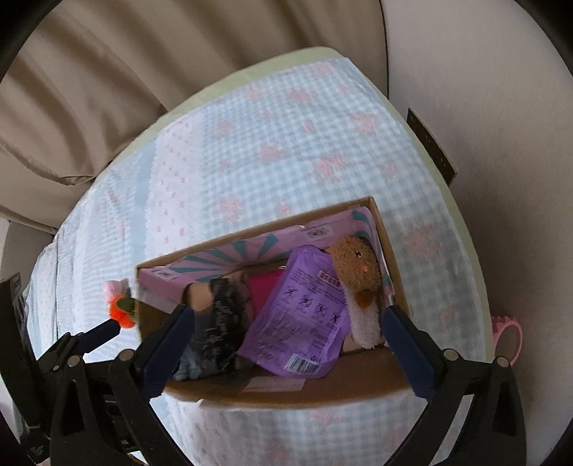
Q: Quick one: depth of the spot at pixel (449, 369)? (Unit: millimeters) Digits only.
A: 53
Q: quick q: the box seen at (322, 387) under 84 mm from the cam?
A: No
Q: Where in the image can you see a brown plush?
A: (358, 265)
Q: Point to a purple packet, then give the depth in millimeters.
A: (304, 315), 233 mm
Q: Distance from camera: which is greater, the spot at pixel (383, 68) or the spot at pixel (446, 93)?
A: spot at pixel (383, 68)
